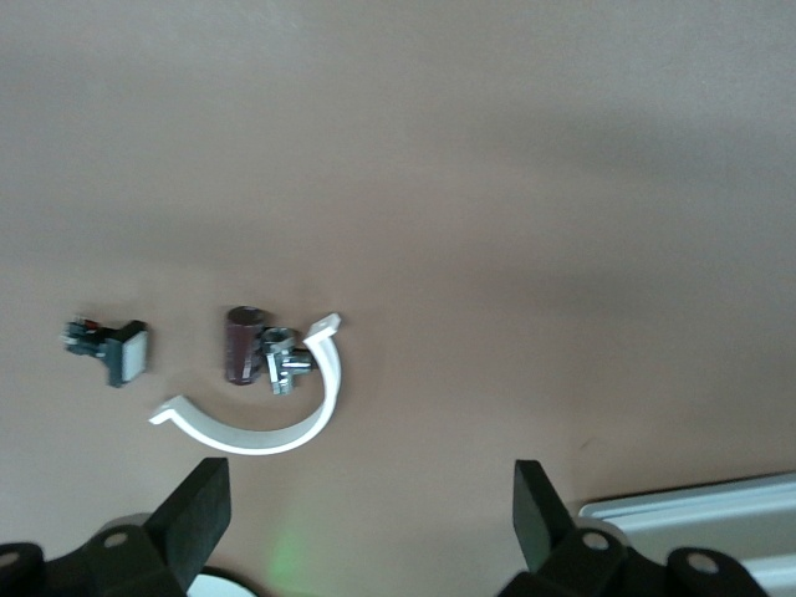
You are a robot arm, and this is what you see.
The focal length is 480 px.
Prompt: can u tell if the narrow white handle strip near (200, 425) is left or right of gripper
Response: left

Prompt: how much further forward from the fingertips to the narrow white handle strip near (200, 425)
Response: 27.1 cm

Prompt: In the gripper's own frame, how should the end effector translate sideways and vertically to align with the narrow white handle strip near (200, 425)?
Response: 17.5 cm left and 7.4 cm down

